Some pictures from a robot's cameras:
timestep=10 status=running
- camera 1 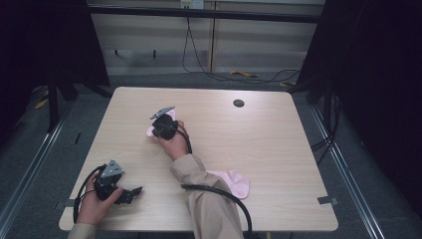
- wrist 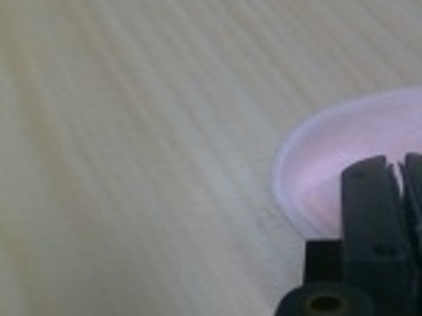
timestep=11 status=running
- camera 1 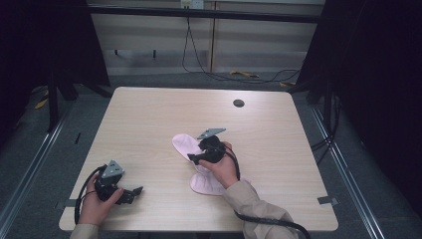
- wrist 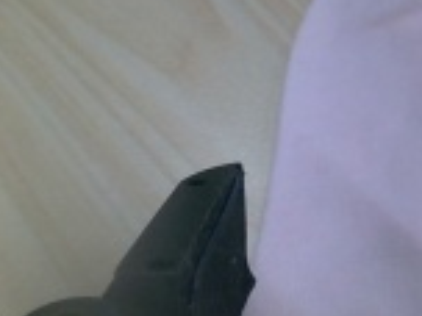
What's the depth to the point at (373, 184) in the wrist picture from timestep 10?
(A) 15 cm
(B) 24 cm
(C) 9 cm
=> (C)
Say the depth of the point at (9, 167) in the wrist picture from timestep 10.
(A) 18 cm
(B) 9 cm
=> (A)
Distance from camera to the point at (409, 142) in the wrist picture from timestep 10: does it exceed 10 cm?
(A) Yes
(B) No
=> (A)
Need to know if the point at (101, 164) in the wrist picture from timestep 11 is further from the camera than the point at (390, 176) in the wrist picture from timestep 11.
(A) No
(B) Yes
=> (B)
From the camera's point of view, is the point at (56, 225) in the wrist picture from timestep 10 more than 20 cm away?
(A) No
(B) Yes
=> (A)
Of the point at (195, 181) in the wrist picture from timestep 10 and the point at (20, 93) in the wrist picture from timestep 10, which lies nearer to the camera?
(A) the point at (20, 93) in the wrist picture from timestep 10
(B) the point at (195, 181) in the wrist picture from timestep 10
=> (B)
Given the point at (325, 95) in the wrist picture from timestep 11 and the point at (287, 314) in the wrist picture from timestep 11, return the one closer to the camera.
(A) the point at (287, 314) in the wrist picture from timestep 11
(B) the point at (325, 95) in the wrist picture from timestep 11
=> (A)
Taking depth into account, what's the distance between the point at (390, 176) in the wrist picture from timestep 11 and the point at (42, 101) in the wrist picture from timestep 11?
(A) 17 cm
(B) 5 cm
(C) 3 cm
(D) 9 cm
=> (D)
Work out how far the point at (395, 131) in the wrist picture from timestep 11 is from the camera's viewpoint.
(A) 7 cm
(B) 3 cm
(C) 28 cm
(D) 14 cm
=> (D)
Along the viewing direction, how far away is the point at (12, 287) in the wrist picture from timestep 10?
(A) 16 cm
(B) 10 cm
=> (A)
